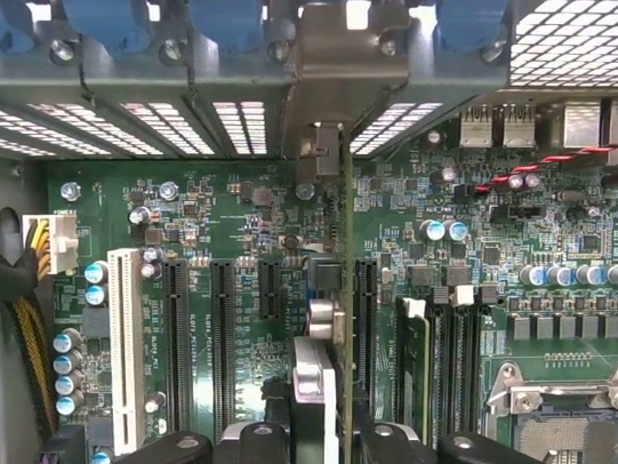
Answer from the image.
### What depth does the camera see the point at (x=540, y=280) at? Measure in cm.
About 19.7 cm.

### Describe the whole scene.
The inside of a computer is seen from above, with a green circuit board covered in slots, chips and small round capacitors. Metal slot brackets with mesh vents run along the top, and a card stands upright in a slot near the middle. Black gripper parts show at the bottom, and a bundle of yellow and black wires is plugged in at the left.

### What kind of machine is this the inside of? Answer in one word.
Computer

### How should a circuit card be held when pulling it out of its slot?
By its edges, pulling straight out.

